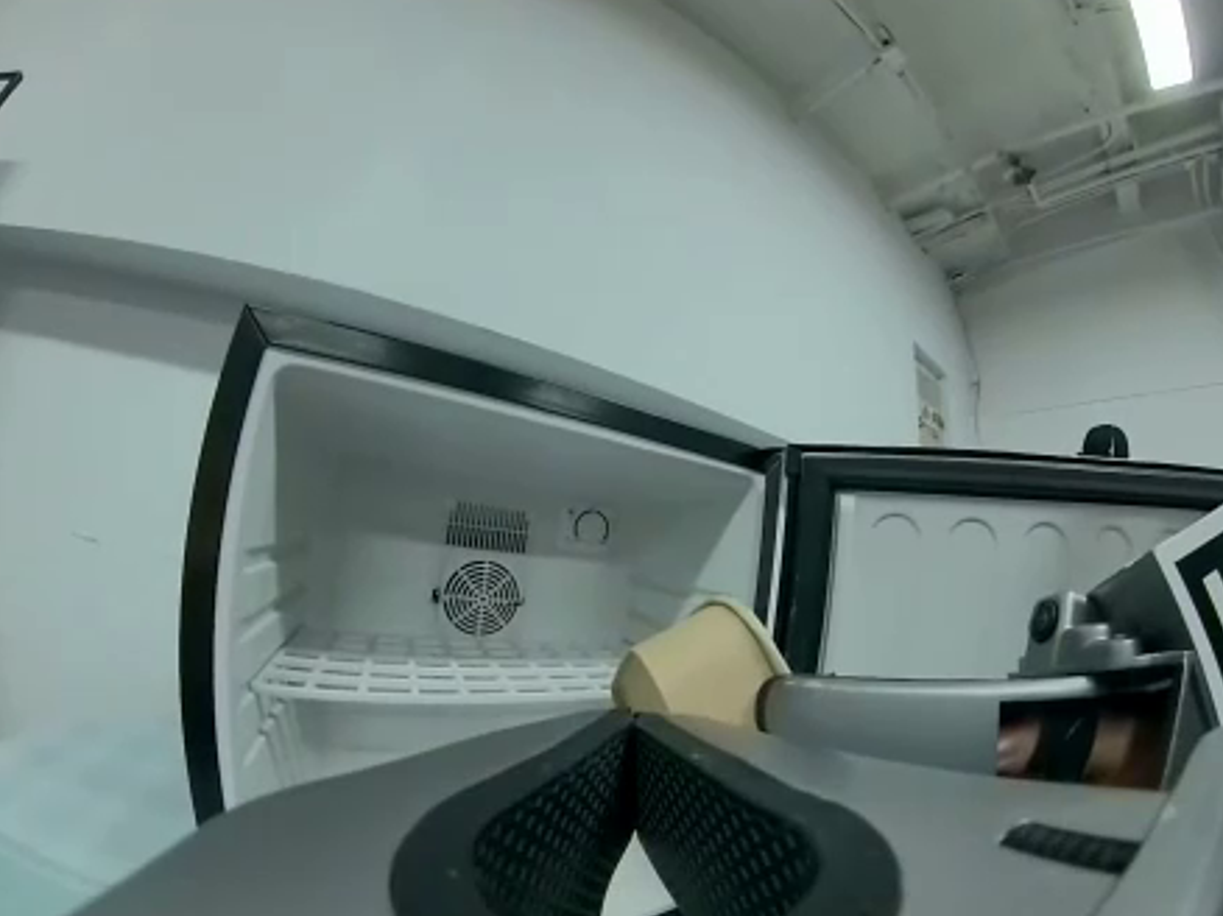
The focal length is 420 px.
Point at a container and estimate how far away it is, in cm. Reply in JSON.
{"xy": [699, 677], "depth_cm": 13.8}
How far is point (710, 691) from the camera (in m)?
0.135
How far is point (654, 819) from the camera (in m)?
0.085
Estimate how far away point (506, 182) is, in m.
0.707
